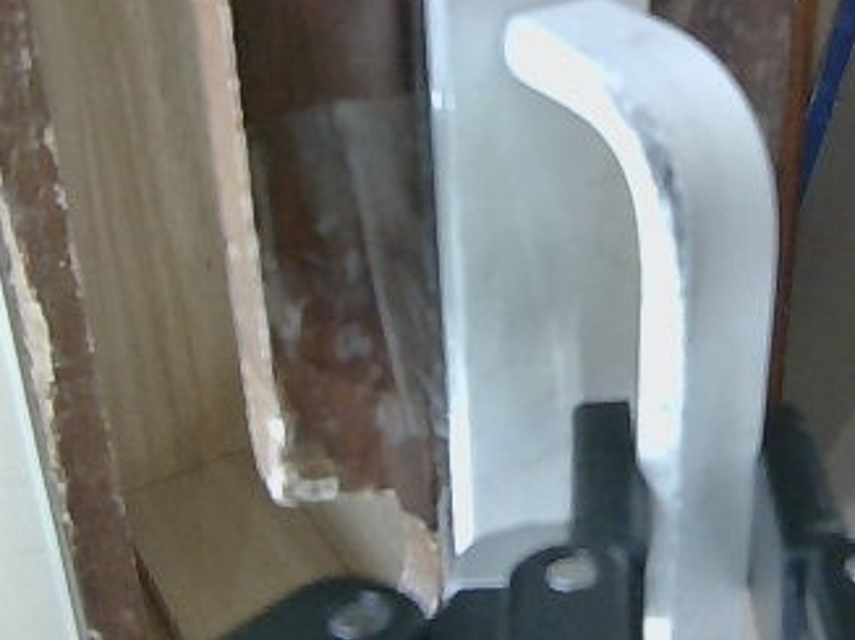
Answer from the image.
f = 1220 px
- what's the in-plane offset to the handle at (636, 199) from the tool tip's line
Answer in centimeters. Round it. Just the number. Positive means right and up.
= (-1, 4)
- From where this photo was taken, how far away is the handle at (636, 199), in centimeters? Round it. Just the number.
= 12
